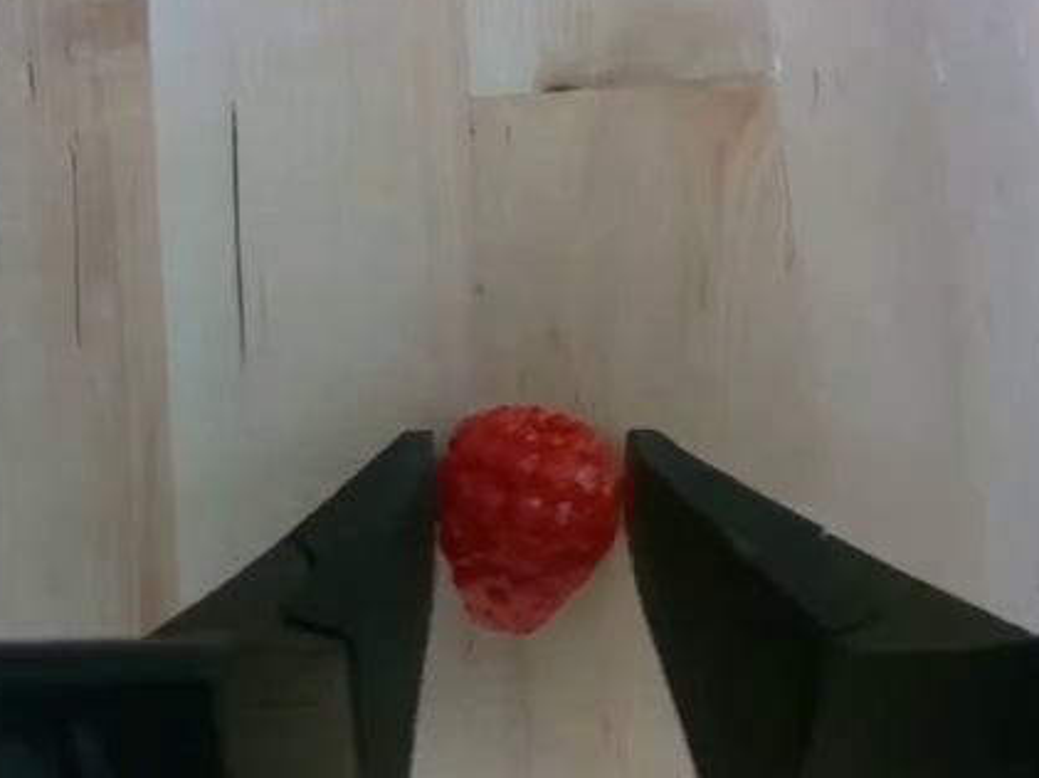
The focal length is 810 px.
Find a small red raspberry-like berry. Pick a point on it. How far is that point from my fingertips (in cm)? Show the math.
Where the fingertips would meet: pixel (550, 468), depth ≈ 10.9 cm
Small red raspberry-like berry: pixel (529, 514), depth ≈ 9.3 cm
Ahead = object depth - fingertip depth = 9.3 - 10.9 = -1.6 cm
Right of the fingertips ≈ -0.4 cm
Down from the fingertips ≈ 0.3 cm
Distance = √(ahead² + right² + down²) = √((-1.6)² + (-0.4)² + 0.3²) = 1.7 cm
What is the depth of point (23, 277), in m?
0.109
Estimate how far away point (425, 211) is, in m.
0.108
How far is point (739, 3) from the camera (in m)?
0.109
